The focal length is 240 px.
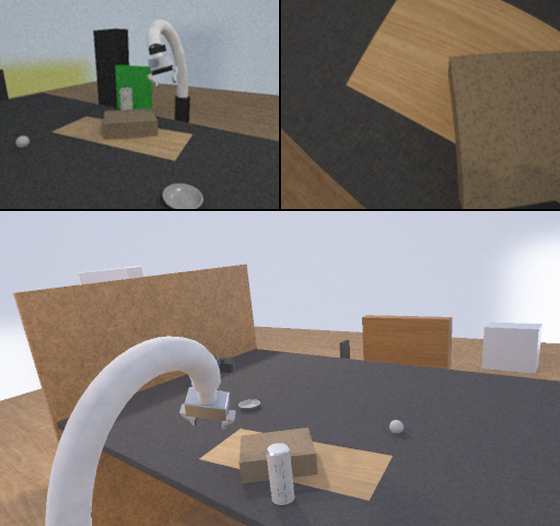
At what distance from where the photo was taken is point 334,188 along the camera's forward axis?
1007 mm

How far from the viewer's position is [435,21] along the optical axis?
12.24 inches

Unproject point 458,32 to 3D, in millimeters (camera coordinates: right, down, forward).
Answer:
(50, -94, 305)

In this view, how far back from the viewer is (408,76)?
300mm

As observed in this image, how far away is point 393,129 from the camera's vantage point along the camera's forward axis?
29.0 centimetres

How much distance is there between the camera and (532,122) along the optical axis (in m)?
0.218

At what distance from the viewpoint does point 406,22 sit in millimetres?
314

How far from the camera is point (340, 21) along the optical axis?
324 millimetres

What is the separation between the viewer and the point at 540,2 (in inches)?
12.03

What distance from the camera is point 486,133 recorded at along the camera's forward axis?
0.220 m

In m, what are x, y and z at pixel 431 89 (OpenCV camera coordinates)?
(0.013, -0.018, 0.295)

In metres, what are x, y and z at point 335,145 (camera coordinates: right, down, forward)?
(-0.107, 0.052, 0.292)
